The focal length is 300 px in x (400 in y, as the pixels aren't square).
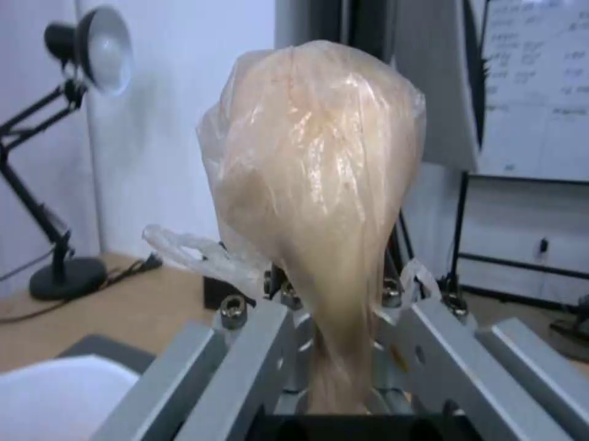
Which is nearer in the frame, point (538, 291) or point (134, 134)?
point (134, 134)

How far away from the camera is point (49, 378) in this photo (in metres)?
0.33

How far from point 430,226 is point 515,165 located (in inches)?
29.00

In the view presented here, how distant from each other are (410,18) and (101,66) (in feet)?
4.73

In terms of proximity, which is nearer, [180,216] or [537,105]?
[180,216]

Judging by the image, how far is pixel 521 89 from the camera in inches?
83.67

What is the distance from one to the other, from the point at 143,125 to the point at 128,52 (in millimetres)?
175

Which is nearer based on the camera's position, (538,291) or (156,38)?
(156,38)

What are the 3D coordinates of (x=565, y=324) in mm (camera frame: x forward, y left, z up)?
(2272, -2094, -624)

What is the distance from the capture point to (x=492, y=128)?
223.4 centimetres

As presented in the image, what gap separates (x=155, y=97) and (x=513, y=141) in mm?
2459

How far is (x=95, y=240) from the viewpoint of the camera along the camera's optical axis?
32.94 inches

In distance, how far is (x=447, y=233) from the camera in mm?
2636

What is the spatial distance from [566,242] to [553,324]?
19.84 inches

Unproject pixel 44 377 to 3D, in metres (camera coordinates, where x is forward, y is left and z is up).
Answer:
(0.325, 0.279, -0.133)

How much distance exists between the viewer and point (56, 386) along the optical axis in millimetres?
328

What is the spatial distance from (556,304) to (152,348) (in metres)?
3.00

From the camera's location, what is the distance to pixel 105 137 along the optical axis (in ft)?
2.65

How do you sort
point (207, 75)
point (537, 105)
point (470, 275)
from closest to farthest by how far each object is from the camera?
1. point (207, 75)
2. point (537, 105)
3. point (470, 275)

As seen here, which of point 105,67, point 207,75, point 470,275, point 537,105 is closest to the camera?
point 105,67

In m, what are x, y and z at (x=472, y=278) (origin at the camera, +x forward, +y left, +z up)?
(2.556, -1.539, -0.393)

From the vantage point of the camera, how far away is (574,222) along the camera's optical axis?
2.29 meters

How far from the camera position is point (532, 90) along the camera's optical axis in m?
2.10
